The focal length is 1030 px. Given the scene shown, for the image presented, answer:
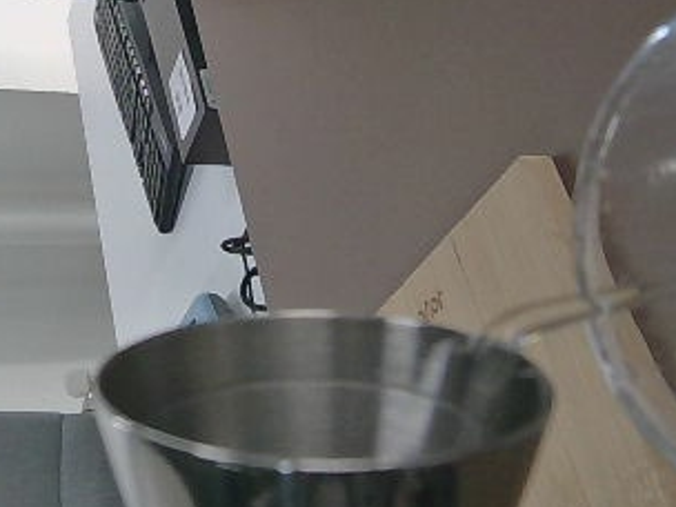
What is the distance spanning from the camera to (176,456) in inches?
7.79

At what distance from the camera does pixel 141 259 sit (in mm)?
1343

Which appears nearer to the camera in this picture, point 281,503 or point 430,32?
point 281,503

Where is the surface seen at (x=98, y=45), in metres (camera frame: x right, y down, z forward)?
(-0.344, -0.300, 1.451)

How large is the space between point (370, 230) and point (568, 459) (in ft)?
0.679

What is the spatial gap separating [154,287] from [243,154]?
55.9 cm

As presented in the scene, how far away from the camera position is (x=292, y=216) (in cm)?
69.6

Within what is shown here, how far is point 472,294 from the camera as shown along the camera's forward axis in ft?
1.597

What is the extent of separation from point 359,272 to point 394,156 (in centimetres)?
7.6

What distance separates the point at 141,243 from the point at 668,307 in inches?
48.22

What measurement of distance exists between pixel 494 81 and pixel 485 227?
0.237ft

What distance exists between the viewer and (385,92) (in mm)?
584

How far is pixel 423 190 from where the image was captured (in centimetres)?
55.1

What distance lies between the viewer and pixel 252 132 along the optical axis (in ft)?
2.469

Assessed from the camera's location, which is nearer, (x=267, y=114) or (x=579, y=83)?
(x=579, y=83)

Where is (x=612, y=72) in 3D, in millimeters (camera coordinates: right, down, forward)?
(110, -73, 427)

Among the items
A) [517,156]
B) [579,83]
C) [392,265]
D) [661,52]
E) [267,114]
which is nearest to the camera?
[661,52]

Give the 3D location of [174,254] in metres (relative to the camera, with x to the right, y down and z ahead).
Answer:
(-0.194, 0.002, 1.221)

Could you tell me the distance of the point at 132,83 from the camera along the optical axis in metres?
1.282

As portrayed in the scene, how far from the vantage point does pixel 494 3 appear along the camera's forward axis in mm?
493

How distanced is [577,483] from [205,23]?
53.9cm

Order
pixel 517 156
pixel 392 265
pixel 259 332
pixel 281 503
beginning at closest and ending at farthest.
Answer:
1. pixel 281 503
2. pixel 259 332
3. pixel 517 156
4. pixel 392 265

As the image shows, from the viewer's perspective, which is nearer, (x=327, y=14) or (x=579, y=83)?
(x=579, y=83)
